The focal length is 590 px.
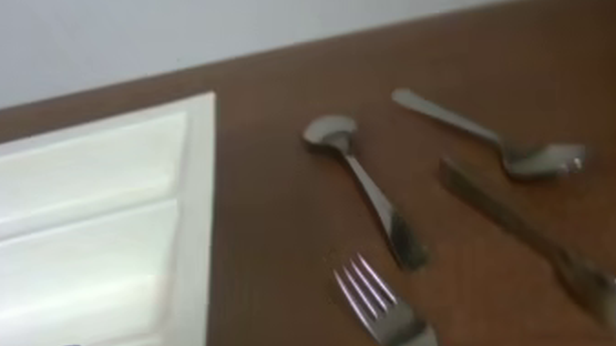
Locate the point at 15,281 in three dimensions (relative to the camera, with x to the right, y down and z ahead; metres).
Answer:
(-0.172, 0.064, 0.373)

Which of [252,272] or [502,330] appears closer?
[502,330]

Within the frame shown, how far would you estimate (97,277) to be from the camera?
1.228 ft

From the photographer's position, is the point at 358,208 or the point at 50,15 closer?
the point at 358,208

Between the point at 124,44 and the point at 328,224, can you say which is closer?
the point at 328,224

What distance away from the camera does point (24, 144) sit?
0.448 meters

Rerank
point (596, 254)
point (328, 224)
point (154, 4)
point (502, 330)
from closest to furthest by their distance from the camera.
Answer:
1. point (502, 330)
2. point (596, 254)
3. point (328, 224)
4. point (154, 4)

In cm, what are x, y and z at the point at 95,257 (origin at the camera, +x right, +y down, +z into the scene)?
(-12.4, 5.0, 36.7)

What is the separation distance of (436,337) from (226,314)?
0.388 ft

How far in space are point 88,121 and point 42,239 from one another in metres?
0.234

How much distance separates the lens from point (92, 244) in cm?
36.3

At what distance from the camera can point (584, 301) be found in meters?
0.285

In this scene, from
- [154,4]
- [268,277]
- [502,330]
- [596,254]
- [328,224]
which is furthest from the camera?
[154,4]

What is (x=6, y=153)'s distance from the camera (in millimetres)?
445

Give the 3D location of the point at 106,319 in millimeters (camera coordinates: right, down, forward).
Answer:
(-114, 84, 355)

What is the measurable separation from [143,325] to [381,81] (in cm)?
28.1

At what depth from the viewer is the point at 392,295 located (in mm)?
316

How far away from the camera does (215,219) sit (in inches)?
16.06

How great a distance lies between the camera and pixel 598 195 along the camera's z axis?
340 millimetres

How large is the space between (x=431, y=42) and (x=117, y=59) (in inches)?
12.34

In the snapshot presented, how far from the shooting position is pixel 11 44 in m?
0.604

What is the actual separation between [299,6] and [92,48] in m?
0.210

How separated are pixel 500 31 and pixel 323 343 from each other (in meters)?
0.366
